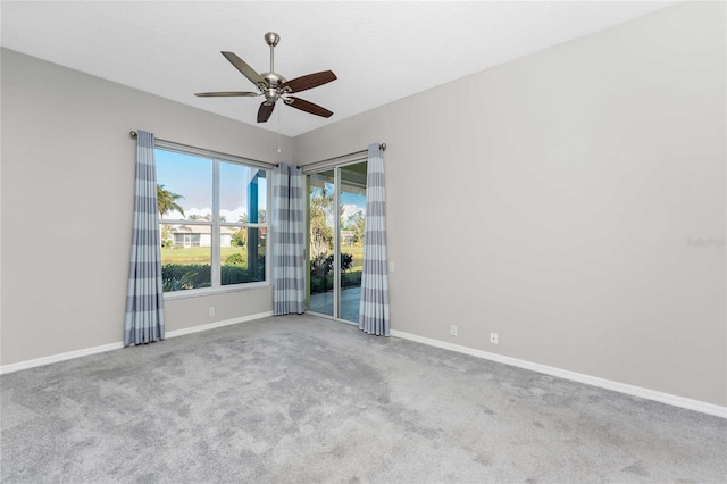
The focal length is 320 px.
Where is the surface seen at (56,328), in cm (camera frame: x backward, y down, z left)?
(-338, 92, 324)

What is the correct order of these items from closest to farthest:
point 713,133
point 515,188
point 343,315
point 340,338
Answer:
point 713,133 < point 515,188 < point 340,338 < point 343,315

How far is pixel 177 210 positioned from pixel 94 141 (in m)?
1.17

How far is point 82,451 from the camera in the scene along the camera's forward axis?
1.95m

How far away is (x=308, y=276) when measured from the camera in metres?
5.65

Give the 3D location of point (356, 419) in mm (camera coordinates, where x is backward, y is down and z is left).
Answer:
(-2305, 1279, 53)

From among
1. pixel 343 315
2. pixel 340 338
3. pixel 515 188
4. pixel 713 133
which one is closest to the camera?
pixel 713 133

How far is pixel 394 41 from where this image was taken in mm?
2959

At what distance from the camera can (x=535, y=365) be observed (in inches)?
125

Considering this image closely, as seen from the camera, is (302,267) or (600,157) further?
(302,267)

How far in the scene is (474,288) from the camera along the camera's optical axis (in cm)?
359

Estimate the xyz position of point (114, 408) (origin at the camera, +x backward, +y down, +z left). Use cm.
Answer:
(-244, 127, 190)

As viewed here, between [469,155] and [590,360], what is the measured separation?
2.33 m

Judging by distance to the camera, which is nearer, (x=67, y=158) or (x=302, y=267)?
(x=67, y=158)

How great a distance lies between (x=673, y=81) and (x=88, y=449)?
4885 millimetres

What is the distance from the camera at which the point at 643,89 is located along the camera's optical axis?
2.63 m

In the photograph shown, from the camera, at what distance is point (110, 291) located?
3.75m

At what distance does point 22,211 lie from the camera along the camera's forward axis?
3.18 metres

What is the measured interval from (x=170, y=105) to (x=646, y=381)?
5890 mm

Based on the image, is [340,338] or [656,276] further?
[340,338]

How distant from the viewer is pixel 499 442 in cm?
204

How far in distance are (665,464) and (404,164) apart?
348 cm

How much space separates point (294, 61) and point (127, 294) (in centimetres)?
329
